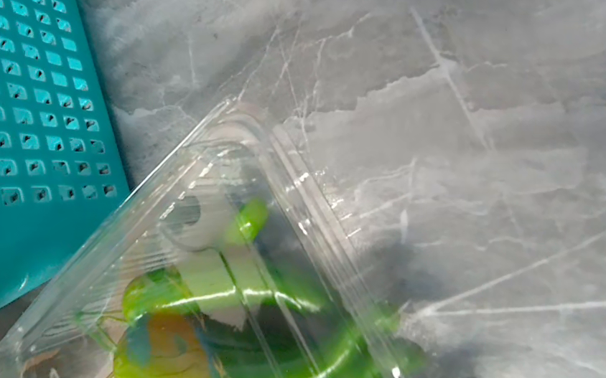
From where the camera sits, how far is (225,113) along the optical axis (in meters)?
0.21

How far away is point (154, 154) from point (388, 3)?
0.443 ft

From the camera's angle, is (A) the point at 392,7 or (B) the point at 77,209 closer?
(A) the point at 392,7

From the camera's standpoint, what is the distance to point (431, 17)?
16.5cm

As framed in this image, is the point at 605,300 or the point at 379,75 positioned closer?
the point at 605,300

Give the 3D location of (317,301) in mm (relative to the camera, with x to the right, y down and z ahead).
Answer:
(4, 40, 196)

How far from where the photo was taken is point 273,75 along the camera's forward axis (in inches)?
7.86

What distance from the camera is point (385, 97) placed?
17.7 centimetres

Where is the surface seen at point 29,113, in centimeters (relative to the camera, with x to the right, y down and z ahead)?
(-11.9, -3.1, 19.9)

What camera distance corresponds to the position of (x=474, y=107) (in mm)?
163

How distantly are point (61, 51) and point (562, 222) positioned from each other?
225mm

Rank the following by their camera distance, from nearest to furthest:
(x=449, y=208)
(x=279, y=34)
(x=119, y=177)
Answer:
(x=449, y=208)
(x=279, y=34)
(x=119, y=177)

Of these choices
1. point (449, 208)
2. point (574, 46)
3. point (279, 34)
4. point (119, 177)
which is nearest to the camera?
point (574, 46)

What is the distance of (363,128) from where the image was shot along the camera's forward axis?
0.599 feet

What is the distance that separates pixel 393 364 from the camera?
0.617ft

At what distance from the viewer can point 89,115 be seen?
236 mm

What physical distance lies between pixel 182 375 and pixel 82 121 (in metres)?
0.12

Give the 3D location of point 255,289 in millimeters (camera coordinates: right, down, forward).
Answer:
(-20, 36, 198)

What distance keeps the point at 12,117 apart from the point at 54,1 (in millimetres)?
77

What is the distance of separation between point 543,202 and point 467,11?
6.2 centimetres

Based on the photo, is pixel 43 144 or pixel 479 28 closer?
pixel 479 28

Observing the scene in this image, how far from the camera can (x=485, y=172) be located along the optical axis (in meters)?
0.16

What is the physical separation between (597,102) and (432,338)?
0.09 meters
